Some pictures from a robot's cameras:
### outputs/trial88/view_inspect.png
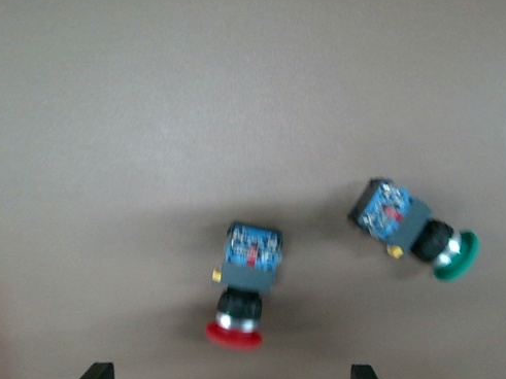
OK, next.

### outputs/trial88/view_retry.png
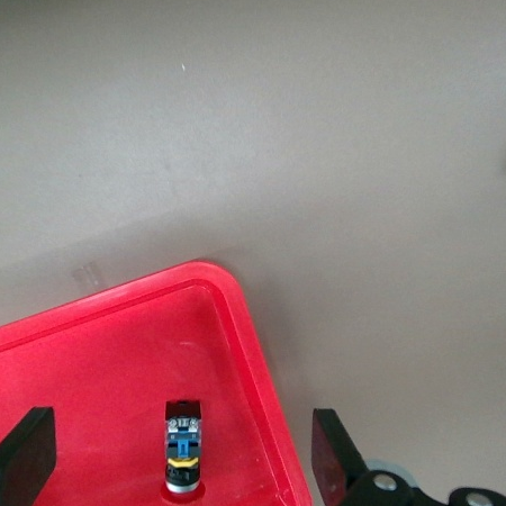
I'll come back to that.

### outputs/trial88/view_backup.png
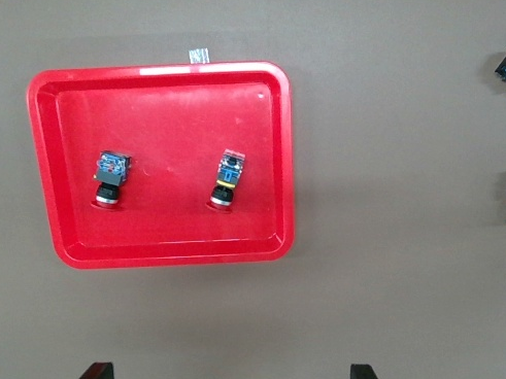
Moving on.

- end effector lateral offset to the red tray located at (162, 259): Left 125 millimetres.
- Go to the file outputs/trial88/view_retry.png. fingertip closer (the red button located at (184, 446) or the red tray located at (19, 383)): The red button.
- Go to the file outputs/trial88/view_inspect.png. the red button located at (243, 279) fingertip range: 91 millimetres.
